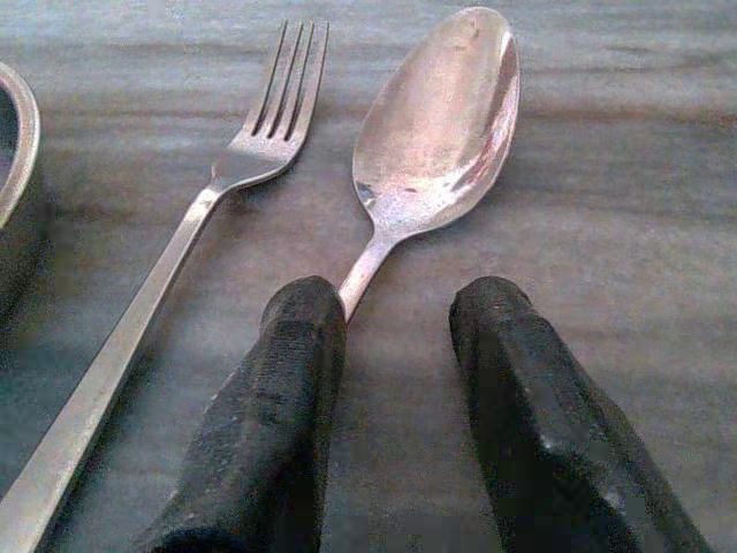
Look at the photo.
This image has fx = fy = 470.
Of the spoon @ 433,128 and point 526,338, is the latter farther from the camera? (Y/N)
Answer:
N
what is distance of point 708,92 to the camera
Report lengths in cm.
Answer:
approximately 12.8 cm
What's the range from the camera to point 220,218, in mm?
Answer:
approximately 121 mm
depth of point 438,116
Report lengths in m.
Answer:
approximately 0.126 m
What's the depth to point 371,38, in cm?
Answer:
approximately 15.6 cm
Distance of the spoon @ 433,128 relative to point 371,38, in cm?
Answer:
approximately 5.2 cm
